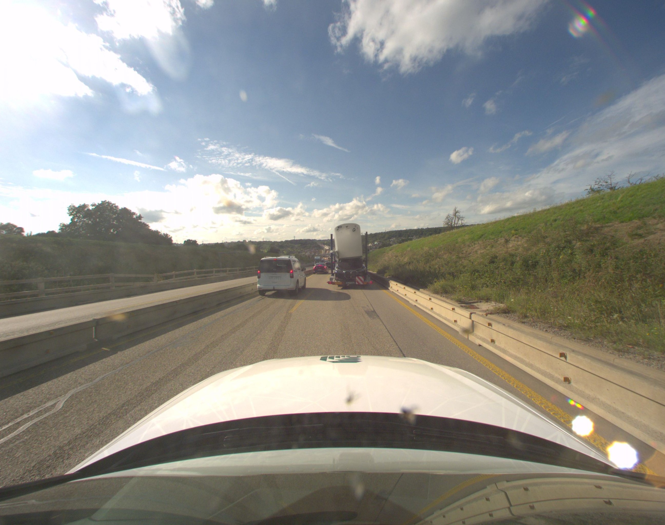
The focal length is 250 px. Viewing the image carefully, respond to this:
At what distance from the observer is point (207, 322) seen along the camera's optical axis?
6461 mm

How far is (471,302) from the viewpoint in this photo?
28.0ft

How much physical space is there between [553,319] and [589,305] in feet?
2.18

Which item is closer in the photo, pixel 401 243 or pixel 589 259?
pixel 589 259

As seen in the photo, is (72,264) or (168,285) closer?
(168,285)

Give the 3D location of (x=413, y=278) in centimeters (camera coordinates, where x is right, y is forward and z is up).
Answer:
(484, 1566, -108)

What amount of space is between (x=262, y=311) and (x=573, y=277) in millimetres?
9935

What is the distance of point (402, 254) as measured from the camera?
46.8 metres

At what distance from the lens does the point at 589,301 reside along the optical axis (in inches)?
201

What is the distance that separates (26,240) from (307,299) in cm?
6042

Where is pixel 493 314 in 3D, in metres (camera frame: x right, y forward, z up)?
(3.99, 6.35, -1.36)

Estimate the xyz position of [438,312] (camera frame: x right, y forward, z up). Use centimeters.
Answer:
(267, 653, -133)

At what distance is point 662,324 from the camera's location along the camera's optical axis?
3408mm

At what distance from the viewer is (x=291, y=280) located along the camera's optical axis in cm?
1082

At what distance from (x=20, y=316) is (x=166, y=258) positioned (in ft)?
235

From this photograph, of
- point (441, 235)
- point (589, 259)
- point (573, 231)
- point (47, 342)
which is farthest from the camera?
point (441, 235)

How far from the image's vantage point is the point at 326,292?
508 inches

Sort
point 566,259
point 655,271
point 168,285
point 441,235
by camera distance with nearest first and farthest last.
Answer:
point 655,271 → point 566,259 → point 168,285 → point 441,235

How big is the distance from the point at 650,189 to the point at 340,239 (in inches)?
703

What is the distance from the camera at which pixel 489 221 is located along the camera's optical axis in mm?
32569

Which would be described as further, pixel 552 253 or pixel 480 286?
pixel 552 253

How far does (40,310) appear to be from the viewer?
965 cm

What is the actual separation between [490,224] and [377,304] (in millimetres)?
26714
